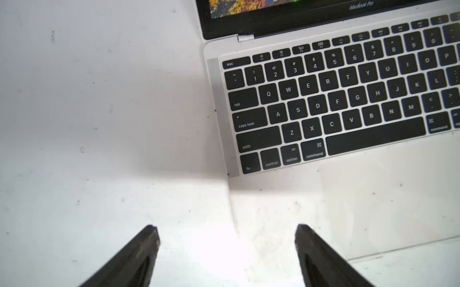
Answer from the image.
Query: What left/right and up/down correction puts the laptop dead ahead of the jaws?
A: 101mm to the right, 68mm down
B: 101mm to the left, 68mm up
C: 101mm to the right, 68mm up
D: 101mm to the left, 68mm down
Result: C: 101mm to the right, 68mm up
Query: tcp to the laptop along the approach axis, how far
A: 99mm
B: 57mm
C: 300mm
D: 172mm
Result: A: 99mm
